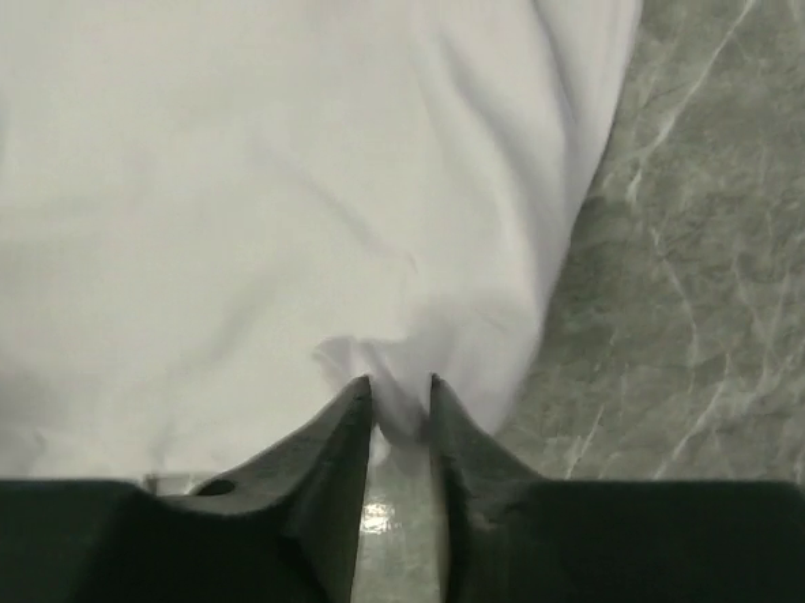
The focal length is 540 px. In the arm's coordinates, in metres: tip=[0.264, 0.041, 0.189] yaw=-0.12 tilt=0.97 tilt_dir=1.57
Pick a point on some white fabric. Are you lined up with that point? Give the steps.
White fabric: pixel (245, 204)
Where the gripper would land if it went straight down: (463, 379)
Error right in the picture: about -0.146 m
Error up in the picture: about 0.117 m
Picture right, in the arm's axes = (cos(yaw), sin(yaw)) = (cos(-0.12), sin(-0.12)) = (0.993, -0.120)
Picture up, in the arm's axes = (-sin(yaw), cos(yaw)) = (0.120, 0.993)
Move = error right * picture right + error up * picture up = -0.146 * (0.993, -0.120) + 0.117 * (0.120, 0.993) = (-0.131, 0.134) m
Target = tip + move = (0.264, 0.041) + (-0.131, 0.134) = (0.133, 0.175) m
Length of the move = sqrt((-0.131)^2 + 0.134^2) = 0.187 m
Lined up (within 0.02 m)? 0.187 >= 0.02, so no
